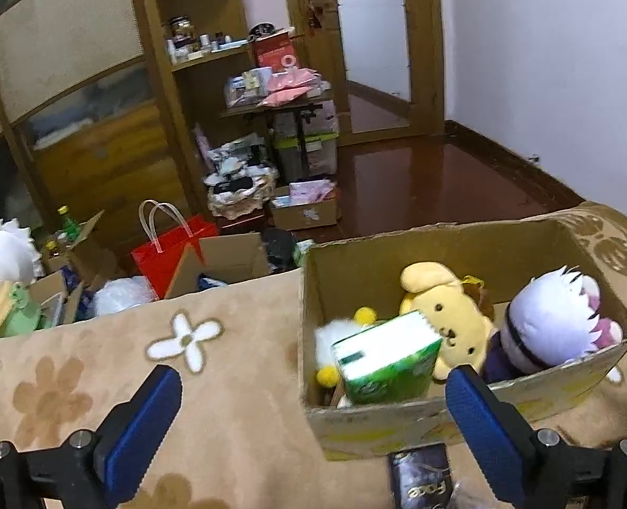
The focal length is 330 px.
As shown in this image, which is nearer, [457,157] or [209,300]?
[209,300]

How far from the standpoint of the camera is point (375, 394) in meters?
0.157

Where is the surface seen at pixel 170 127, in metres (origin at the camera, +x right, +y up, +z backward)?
(-0.510, 0.462, -1.045)

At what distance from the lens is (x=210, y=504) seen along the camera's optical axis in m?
0.201

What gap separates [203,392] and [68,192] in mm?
1322

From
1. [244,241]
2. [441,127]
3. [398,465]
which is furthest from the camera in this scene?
[441,127]

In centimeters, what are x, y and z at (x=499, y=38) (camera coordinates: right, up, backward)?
(94.3, 113.0, -122.2)

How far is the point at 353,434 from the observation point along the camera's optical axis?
0.590ft

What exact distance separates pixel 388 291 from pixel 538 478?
0.250 meters

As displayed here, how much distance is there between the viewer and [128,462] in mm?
61

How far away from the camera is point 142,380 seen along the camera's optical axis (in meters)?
0.307

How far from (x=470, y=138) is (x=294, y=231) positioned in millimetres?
1339

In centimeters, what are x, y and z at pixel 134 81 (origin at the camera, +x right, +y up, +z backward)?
(-66.6, 66.1, -98.8)

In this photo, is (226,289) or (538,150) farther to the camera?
(538,150)

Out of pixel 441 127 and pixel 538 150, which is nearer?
pixel 538 150

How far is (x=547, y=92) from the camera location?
1087 millimetres

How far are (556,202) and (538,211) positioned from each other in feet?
0.407

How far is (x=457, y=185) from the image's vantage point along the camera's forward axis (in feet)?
4.885

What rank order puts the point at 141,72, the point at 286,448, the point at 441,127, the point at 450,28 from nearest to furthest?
1. the point at 286,448
2. the point at 141,72
3. the point at 450,28
4. the point at 441,127

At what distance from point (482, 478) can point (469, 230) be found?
0.205m

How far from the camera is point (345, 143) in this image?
1.939 m

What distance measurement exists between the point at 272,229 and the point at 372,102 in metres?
1.197

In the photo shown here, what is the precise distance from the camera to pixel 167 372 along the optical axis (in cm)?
9.6
